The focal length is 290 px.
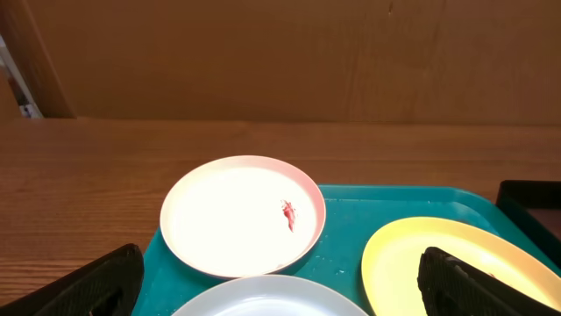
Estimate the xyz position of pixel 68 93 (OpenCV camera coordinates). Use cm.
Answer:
(-47.0, -14.4, 62.0)

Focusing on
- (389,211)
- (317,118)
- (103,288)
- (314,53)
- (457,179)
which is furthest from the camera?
(317,118)

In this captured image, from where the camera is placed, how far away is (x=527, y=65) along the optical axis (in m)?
0.561

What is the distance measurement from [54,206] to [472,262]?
49.8 cm

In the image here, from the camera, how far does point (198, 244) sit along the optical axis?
0.302 metres

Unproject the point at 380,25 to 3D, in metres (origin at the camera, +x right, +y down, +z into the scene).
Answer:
(0.180, -0.243, 0.518)

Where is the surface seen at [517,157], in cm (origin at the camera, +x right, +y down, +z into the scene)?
(41.6, -0.2, 49.8)

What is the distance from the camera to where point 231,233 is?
319 mm

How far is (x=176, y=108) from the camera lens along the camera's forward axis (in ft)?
2.043

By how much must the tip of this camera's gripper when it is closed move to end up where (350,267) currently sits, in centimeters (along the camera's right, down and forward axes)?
(7.0, 7.7, 19.4)

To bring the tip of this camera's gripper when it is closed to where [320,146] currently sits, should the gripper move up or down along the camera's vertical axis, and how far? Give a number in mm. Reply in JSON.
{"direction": "up", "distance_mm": 57}

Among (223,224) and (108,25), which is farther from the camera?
(108,25)

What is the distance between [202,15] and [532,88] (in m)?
0.682

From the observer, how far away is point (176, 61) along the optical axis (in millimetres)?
568

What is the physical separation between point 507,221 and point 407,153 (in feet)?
0.636

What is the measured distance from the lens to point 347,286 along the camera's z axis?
270 millimetres

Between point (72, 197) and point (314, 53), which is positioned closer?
point (72, 197)

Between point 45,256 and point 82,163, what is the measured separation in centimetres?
19.5

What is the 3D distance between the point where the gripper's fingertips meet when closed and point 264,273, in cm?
18.3

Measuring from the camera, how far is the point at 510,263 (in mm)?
288

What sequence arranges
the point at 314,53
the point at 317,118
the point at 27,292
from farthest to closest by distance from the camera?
the point at 317,118 > the point at 314,53 > the point at 27,292

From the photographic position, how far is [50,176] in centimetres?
41.6

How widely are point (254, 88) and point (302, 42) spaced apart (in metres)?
0.131

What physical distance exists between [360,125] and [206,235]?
407 millimetres

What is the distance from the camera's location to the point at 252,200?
0.358 m

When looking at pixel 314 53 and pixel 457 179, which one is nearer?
pixel 457 179

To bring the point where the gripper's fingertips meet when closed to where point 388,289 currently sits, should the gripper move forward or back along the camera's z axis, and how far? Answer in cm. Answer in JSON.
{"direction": "forward", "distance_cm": 17.2}
